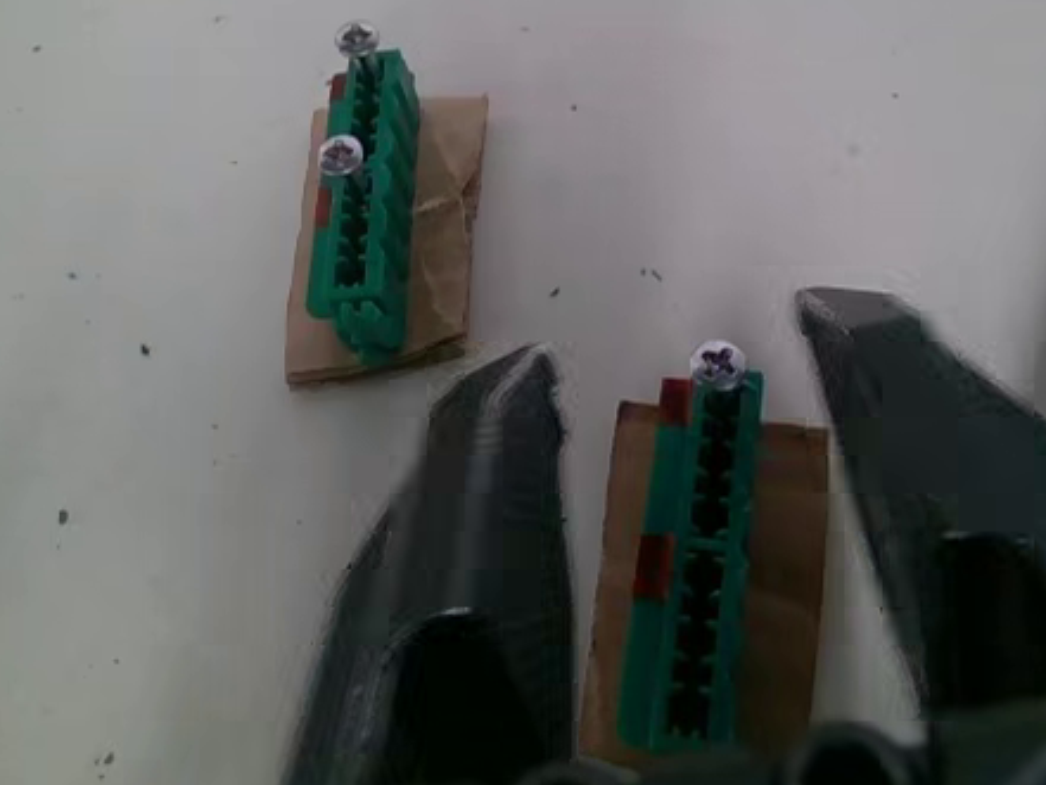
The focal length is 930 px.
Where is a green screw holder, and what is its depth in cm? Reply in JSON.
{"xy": [691, 553], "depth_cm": 10.5}
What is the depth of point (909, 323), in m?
0.086
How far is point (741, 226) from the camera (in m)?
0.135
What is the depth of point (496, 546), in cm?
7.2
